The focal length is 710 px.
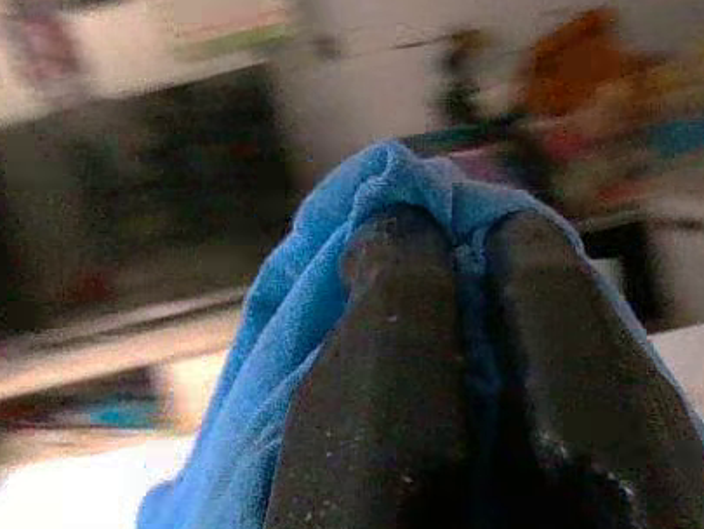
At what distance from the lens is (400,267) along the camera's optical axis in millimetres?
77

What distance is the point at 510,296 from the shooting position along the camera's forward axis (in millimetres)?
73

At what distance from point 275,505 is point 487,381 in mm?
23

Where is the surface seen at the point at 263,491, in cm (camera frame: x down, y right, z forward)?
(2.3, -0.9, 7.5)

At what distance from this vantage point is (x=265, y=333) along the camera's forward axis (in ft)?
0.334

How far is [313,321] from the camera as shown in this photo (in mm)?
95

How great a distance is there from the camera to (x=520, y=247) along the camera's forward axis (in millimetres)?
82

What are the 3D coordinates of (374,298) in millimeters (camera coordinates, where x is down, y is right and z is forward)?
(3, 2, 72)

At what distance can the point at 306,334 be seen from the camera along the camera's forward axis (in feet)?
0.309

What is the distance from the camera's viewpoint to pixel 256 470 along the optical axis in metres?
0.077

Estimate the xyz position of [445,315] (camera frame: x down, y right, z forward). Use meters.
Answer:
(0.005, 0.009, 0.069)

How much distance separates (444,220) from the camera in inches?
3.63

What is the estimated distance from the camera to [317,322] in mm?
94
